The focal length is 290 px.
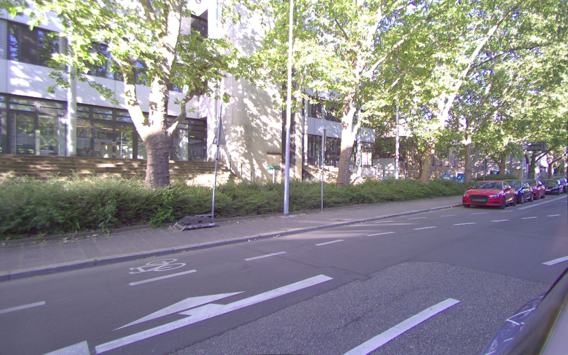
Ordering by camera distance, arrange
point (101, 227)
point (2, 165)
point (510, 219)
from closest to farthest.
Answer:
point (101, 227)
point (510, 219)
point (2, 165)

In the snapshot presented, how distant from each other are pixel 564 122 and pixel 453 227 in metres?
34.1

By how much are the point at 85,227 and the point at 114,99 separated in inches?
219

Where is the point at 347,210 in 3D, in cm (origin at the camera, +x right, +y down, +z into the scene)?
(281, 144, 1219)

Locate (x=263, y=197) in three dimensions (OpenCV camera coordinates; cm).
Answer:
(-62, 82, 1065)

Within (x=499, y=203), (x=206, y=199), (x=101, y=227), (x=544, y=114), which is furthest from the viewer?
(x=544, y=114)

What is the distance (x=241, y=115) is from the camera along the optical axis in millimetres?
19090

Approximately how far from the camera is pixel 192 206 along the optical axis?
28.2ft

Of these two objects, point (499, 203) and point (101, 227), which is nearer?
point (101, 227)

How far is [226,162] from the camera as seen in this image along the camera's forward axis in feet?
62.9

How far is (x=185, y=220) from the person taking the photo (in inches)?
310

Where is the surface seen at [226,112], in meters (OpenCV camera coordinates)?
(-3.48, -3.84, 19.15)

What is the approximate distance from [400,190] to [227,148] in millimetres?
10848

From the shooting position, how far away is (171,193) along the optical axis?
27.3ft

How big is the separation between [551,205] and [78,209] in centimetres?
2119

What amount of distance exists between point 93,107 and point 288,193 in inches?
709

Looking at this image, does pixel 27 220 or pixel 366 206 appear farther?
pixel 366 206

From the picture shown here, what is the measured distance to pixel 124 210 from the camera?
751cm

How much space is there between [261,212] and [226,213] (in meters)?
1.47

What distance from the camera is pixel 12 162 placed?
12061 mm

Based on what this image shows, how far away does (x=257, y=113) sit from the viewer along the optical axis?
1971 cm

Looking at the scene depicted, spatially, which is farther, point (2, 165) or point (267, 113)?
point (267, 113)

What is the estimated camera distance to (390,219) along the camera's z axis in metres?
10.7
